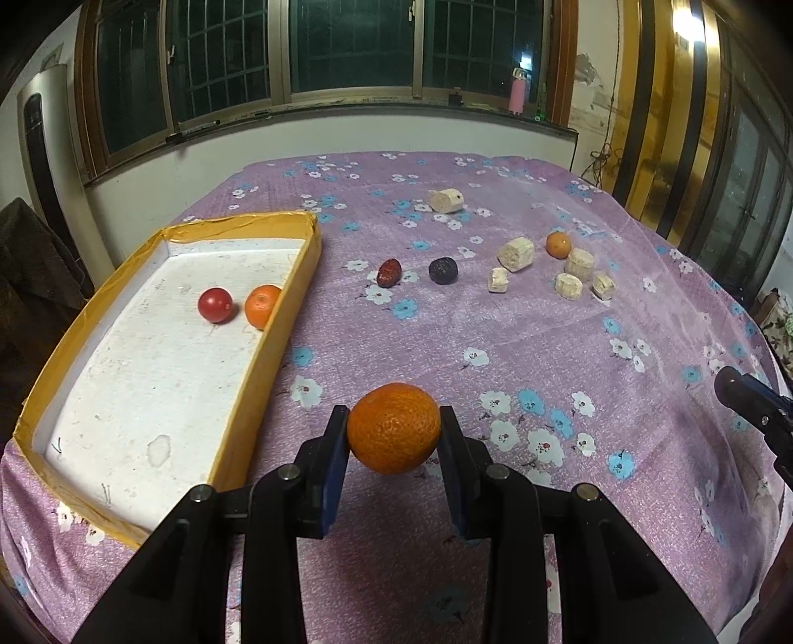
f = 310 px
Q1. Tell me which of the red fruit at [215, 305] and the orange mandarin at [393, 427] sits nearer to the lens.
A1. The orange mandarin is nearer.

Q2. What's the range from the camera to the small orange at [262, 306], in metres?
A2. The depth is 0.203 metres.

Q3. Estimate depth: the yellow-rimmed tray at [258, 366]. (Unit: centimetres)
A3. Maybe 15.4 centimetres.

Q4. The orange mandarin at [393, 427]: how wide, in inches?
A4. 1.3 inches

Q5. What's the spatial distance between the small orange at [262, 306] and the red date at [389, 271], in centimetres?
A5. Just about 10.9 centimetres.

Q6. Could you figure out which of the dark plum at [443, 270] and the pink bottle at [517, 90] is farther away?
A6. That's the pink bottle.

